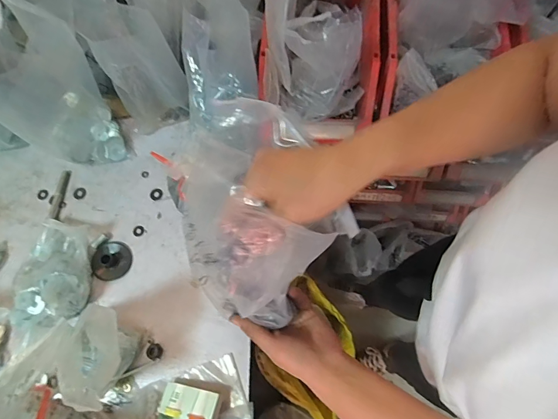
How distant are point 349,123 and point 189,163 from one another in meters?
0.312

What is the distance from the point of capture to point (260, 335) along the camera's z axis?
17.26 inches

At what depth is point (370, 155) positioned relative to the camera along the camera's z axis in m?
0.296

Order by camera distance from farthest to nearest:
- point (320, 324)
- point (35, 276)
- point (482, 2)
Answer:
point (35, 276) → point (482, 2) → point (320, 324)

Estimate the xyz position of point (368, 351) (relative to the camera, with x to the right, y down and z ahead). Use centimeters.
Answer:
(34.2, 54.1, 135.5)

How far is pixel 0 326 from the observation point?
0.671 meters

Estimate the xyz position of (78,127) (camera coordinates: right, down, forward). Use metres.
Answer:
(-0.426, -0.174, 0.753)

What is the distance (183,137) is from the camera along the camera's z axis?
0.756 meters

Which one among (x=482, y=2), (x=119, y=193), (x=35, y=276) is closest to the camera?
(x=482, y=2)

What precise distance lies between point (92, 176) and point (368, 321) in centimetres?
116.6

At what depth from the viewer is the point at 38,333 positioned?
2.125 ft

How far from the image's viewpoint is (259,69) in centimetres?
63.0

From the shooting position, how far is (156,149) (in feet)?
2.488

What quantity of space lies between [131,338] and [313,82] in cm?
58.0

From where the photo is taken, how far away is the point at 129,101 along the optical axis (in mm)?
711

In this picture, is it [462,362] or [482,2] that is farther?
[482,2]

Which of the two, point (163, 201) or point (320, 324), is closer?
point (320, 324)

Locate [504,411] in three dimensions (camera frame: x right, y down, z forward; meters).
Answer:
(0.154, 0.137, 0.241)

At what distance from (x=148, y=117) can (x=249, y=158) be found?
318 millimetres

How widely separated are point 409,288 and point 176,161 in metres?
0.487

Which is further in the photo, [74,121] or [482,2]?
[74,121]

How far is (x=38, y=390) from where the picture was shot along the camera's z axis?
2.106ft

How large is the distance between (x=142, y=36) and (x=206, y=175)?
0.279m
